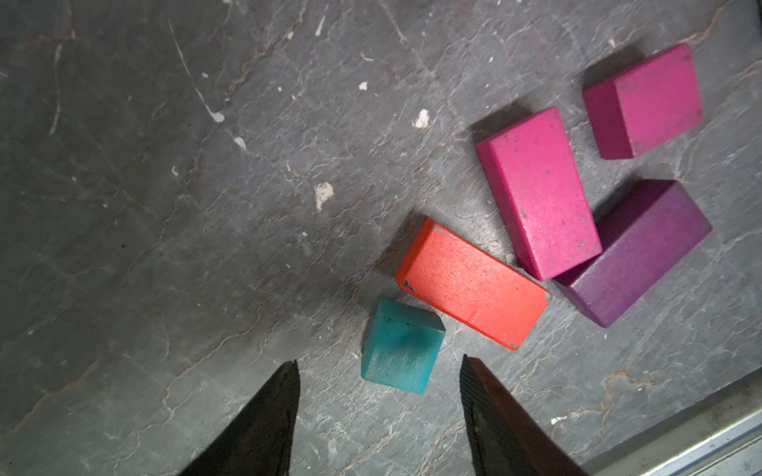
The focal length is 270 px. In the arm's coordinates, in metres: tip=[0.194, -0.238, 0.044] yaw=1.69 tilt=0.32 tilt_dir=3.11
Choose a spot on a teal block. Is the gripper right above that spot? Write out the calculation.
Teal block: pixel (402, 346)
Where the gripper would land: (378, 346)
Error right in the picture ≈ 0.010 m
Error up in the picture ≈ 0.000 m
Picture right, in the arm's axes = (cos(yaw), sin(yaw)) = (cos(1.69), sin(1.69)) = (-0.119, 0.993)
Picture up, in the arm's axes = (-sin(yaw), cos(yaw)) = (-0.993, -0.119)
Move = error right * picture right + error up * picture up = 0.010 * (-0.119, 0.993) + 0.000 * (-0.993, -0.119) = (-0.001, 0.010) m
Goal = tip + move = (0.194, -0.238) + (-0.001, 0.010) = (0.193, -0.228) m
Distance to move = sqrt((-0.001)^2 + 0.010^2) = 0.010 m
Lined up (within 0.02 m)? 0.010 < 0.02, so yes
